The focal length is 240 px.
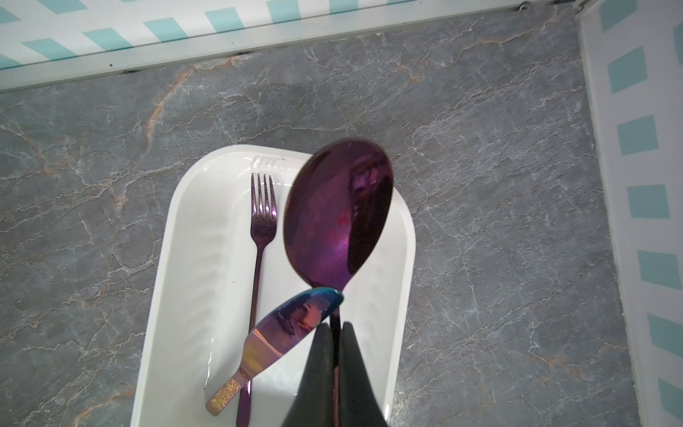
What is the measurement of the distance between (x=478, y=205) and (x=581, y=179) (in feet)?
0.326

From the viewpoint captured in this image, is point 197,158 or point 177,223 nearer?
point 177,223

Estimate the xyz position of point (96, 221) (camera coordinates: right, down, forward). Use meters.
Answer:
(-0.227, 0.015, 0.227)

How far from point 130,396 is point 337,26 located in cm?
39.4

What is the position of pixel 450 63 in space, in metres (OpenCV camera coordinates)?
(0.110, -0.126, 0.227)

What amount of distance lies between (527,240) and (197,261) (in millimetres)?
288

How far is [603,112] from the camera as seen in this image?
0.848 feet

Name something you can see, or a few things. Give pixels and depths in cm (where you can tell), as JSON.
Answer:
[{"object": "fork", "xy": [262, 221], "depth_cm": 21.6}, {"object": "knife", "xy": [284, 333]}, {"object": "spoon", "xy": [338, 211]}, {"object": "white tray", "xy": [185, 281], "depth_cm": 17.6}]

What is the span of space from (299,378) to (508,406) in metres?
0.192

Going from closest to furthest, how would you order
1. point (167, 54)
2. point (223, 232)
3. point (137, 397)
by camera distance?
1. point (137, 397)
2. point (223, 232)
3. point (167, 54)

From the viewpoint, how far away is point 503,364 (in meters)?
0.218

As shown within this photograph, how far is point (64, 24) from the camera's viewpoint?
0.726 feet

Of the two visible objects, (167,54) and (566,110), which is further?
(167,54)

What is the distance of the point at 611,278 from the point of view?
0.219m

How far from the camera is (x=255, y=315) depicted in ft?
0.712

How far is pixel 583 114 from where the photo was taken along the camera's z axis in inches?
8.80

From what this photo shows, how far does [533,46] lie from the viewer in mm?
227

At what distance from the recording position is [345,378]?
6.6 cm
